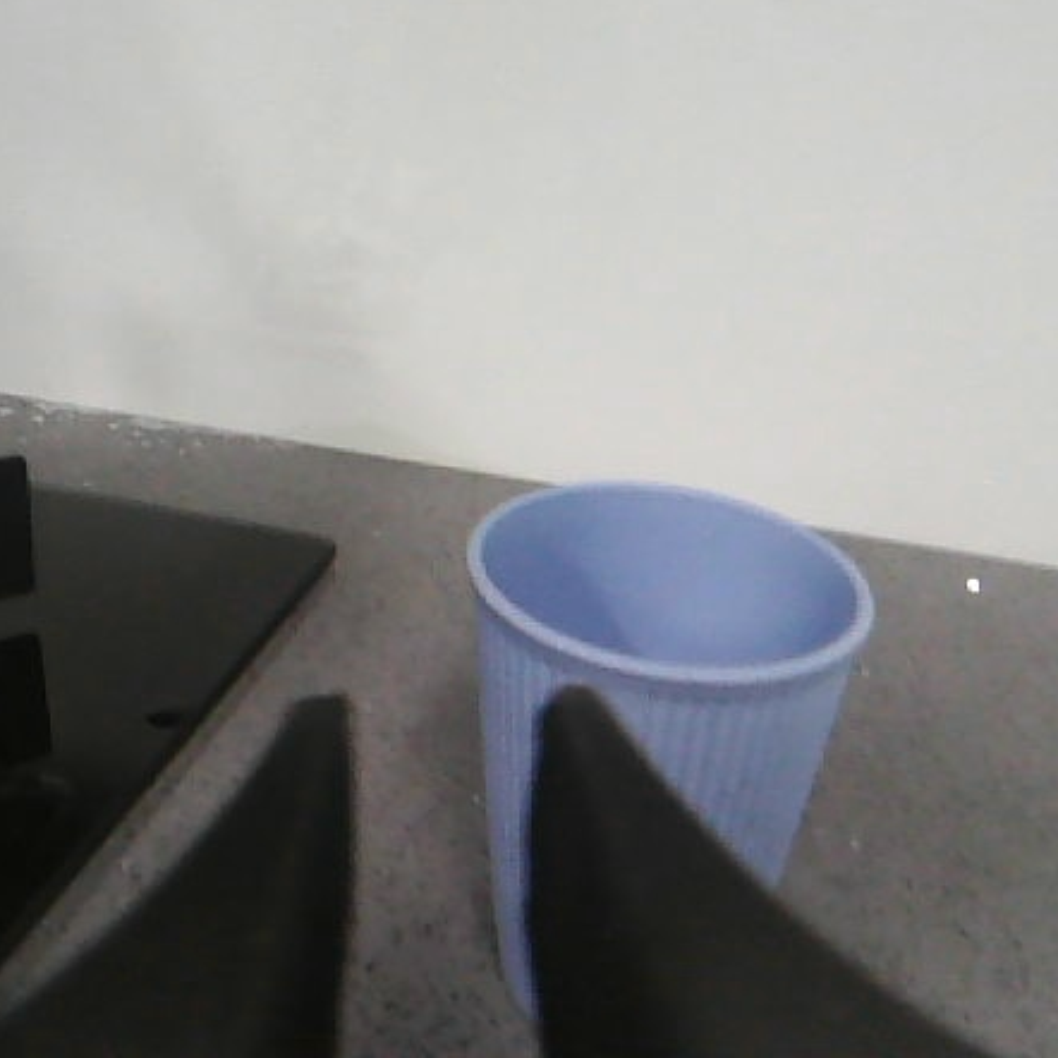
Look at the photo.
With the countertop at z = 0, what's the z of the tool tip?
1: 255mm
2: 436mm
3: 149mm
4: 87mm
3
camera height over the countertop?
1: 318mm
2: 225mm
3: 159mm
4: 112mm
2
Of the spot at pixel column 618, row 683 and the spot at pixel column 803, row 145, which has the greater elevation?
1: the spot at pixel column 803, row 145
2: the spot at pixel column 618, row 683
1
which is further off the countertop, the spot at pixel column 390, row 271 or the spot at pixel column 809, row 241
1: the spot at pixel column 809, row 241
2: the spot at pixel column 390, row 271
1
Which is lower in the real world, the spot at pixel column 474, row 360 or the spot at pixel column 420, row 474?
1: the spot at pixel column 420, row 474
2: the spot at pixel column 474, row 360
1
